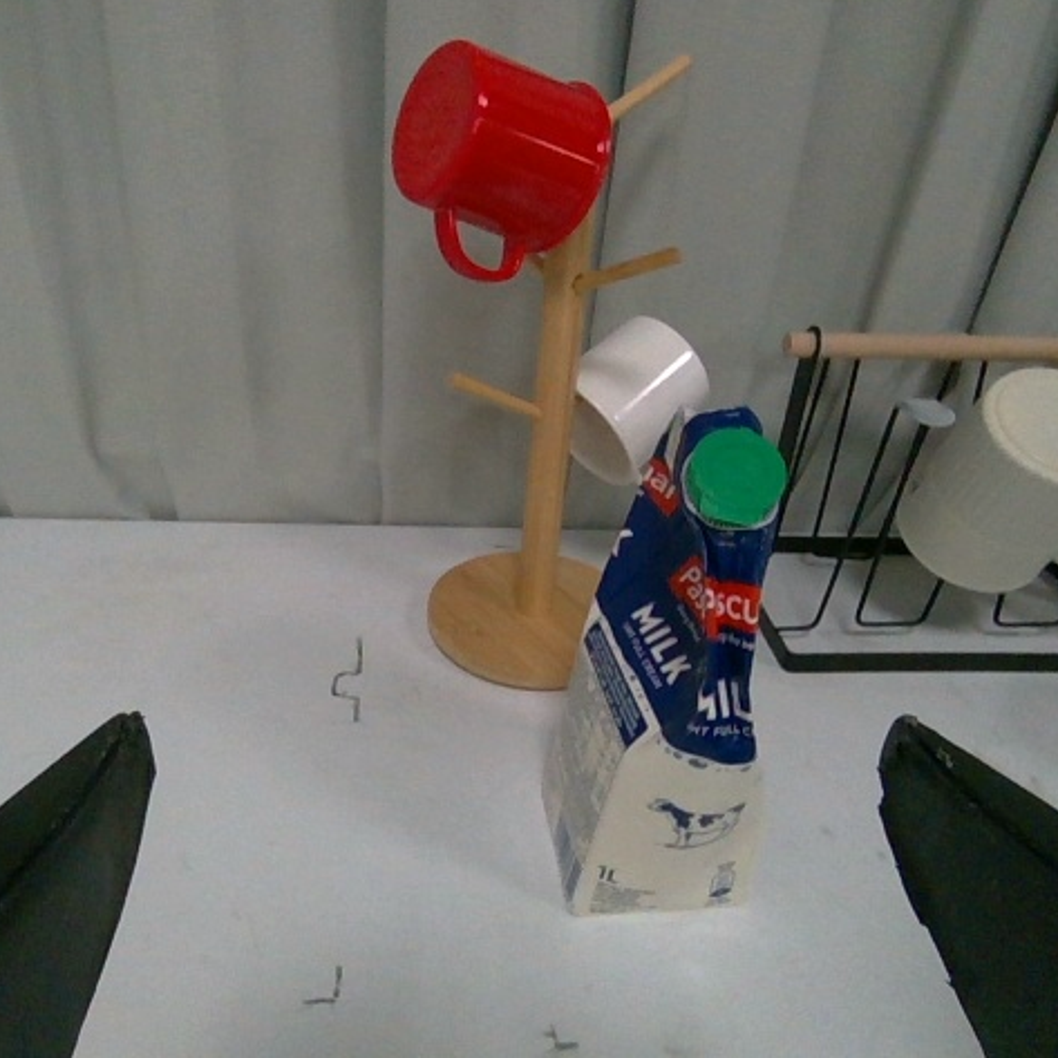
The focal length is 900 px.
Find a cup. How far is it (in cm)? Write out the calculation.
Position in the image: (499, 142)
Opposite edges: (456, 270), (529, 68)
Span in the image = √((529 - 456)² + (270 - 68)²) = 215 px
Real span ≈ 8.5 cm
Distance = focal length × real span / span in the image = 900 × 8.5 / 215 = 35.6 cm
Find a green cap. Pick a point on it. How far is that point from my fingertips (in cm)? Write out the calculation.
Where the fingertips would meet: pixel (496, 723), depth ≈ 10.2 cm
Green cap: pixel (734, 482), depth ≈ 28.1 cm
Forward = object depth - fingertip depth = 28.1 - 10.2 = 17.9 cm
Right of the fingertips ≈ 9.1 cm
Down from the fingertips ≈ -3.8 cm
Total distance = √(forward² + right² + down²) = √(17.9² + 9.1² + (-3.8)²) = 20.4 cm
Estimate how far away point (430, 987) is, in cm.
34.6
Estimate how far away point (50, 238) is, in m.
0.510
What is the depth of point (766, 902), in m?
0.381
